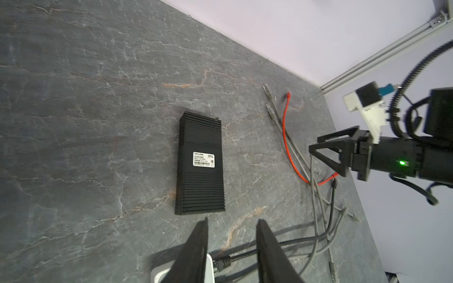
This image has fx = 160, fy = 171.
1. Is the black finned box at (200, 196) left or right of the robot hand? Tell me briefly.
My answer: left.
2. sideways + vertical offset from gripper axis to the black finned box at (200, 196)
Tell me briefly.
Shift 3.7 centimeters left and 7.7 centimeters down.
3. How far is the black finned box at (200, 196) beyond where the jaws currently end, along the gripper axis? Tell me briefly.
Roughly 10.3 centimeters.
